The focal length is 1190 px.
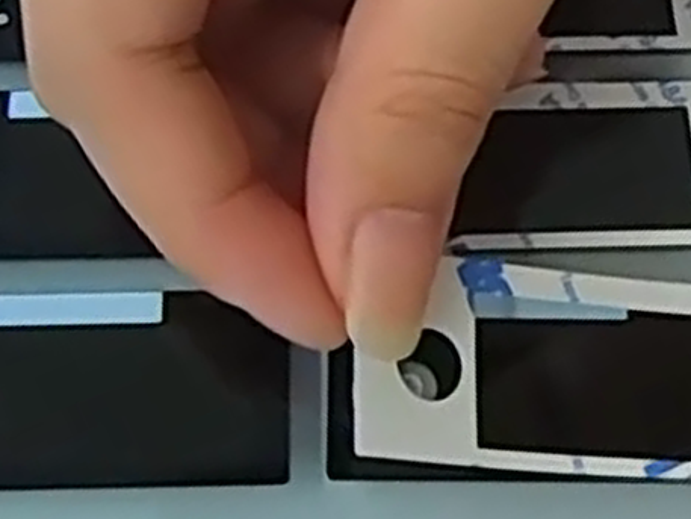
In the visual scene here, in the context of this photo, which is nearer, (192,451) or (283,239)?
(283,239)

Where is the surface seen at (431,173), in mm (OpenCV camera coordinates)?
(10, -10, 139)

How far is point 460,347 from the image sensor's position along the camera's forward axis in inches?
6.06

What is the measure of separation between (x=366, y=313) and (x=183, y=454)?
1.43 inches

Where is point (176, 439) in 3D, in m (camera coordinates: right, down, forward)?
(-0.023, 0.024, 0.161)

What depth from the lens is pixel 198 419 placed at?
163mm

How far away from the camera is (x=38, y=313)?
0.550ft

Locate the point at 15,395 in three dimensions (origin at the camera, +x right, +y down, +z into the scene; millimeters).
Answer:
(-45, 19, 163)

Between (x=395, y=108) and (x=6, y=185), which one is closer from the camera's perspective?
(x=395, y=108)

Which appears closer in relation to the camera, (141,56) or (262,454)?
(141,56)

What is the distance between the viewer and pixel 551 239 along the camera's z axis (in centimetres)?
17.2

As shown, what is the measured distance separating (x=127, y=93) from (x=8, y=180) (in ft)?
0.17

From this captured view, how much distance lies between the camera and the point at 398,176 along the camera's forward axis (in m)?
0.14

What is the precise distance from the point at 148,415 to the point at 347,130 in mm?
51

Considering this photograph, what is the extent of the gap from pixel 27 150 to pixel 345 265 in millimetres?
62

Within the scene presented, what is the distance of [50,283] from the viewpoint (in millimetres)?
169

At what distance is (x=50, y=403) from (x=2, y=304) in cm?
1.6

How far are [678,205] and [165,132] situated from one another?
0.265 ft

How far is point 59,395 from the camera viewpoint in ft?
0.54

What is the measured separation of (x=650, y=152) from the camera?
0.18m

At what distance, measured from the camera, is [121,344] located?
0.545 feet
